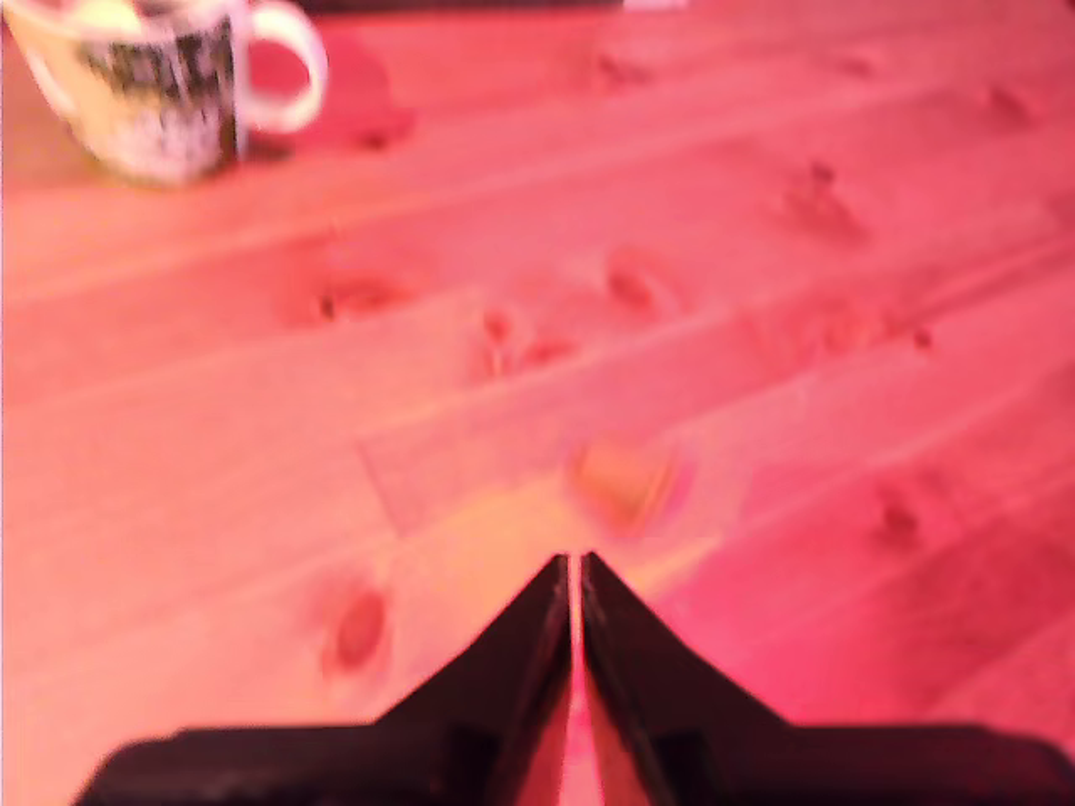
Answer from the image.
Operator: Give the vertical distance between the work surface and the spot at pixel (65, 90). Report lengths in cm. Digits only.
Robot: 4.7
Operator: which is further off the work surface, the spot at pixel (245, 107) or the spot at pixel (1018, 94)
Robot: spot at pixel (245, 107)
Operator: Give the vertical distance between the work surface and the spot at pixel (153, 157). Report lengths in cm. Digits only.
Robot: 2.0
